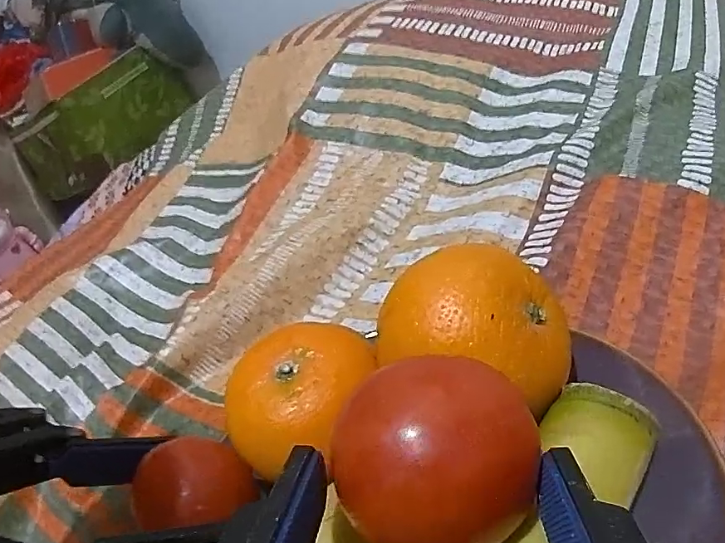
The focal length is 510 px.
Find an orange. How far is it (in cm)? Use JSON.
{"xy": [472, 301], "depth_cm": 15.1}
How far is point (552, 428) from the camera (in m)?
0.15
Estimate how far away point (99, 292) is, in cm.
31.5
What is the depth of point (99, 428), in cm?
23.1
